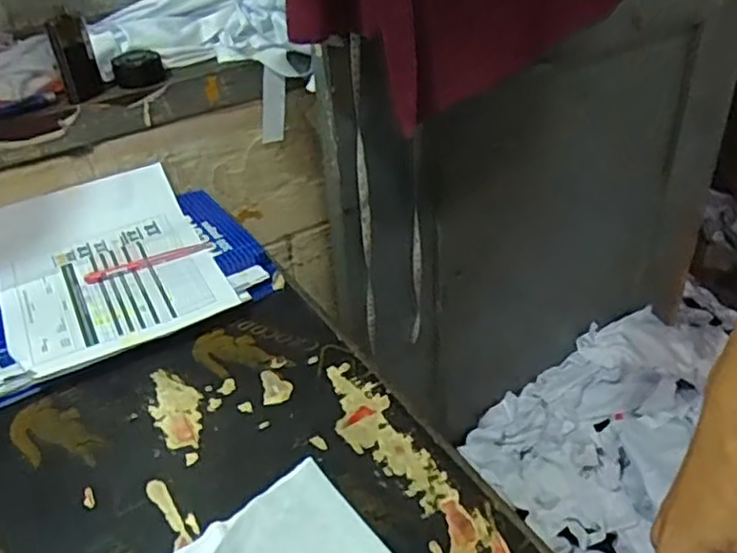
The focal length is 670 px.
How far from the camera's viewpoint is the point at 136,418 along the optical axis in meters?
0.570

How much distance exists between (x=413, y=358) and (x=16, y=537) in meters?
0.728

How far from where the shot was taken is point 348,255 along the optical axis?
3.203ft

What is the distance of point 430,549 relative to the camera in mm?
452

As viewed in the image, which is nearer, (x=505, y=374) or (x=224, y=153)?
(x=224, y=153)

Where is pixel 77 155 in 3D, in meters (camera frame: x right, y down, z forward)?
(-0.330, -0.137, 0.745)

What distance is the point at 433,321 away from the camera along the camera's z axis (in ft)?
3.644

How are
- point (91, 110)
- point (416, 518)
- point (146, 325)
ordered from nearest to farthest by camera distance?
1. point (416, 518)
2. point (146, 325)
3. point (91, 110)

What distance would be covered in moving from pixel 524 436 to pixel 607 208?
45.0cm

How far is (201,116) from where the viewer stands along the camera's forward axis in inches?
31.94

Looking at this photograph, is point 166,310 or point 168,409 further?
point 166,310

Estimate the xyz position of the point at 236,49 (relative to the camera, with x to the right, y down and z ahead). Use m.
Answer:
(-0.161, -0.278, 0.812)

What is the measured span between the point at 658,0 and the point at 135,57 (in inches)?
30.31

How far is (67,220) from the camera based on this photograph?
2.477ft

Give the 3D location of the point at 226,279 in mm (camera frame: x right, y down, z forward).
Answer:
(-150, 4, 702)

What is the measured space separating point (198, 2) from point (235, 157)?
192mm

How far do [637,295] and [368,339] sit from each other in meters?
0.670

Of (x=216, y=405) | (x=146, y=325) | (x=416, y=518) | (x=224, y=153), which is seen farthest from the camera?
(x=224, y=153)

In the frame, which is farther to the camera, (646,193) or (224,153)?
(646,193)

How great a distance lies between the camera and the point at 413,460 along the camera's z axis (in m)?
0.513

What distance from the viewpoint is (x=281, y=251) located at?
38.62 inches

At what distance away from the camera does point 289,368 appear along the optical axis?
1.995ft

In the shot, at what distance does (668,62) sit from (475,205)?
0.414m
